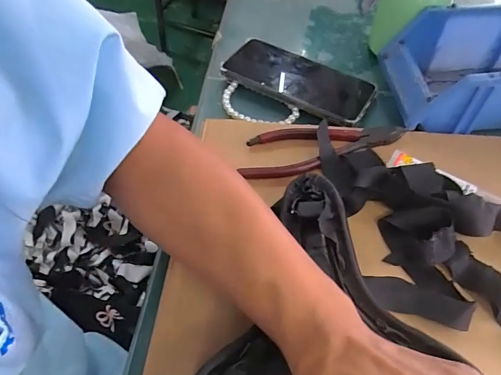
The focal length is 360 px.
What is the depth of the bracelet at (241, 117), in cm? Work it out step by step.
Edge pixels: (222, 92), (293, 122)
Physical size across the line of sight ≈ 8.2 cm
Size in pixels = √((293 − 222)² + (122 − 92)²) = 77 px
Depth = focal length × physical size ÷ size in pixels = 360 × 8.2 ÷ 77 = 38.3 cm
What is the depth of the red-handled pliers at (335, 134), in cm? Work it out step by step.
Edge pixels: (237, 170), (406, 132)
Physical size across the line of sight ≈ 16.8 cm
Size in pixels = √((406 − 237)² + (170 − 132)²) = 173 px
Depth = focal length × physical size ÷ size in pixels = 360 × 16.8 ÷ 173 = 35.0 cm
